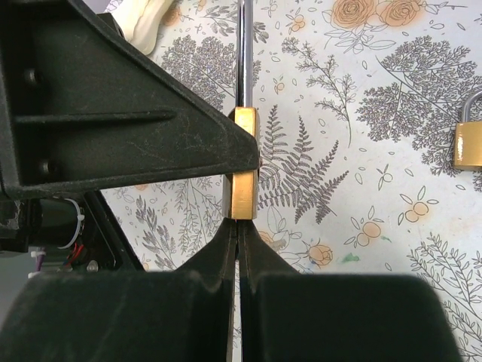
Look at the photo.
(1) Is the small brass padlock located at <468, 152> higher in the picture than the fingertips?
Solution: Yes.
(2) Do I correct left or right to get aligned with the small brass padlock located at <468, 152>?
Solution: right
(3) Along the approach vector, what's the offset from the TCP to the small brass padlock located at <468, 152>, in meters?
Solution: 0.059 meters or so.
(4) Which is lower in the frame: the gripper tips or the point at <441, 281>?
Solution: The point at <441, 281> is lower in the frame.
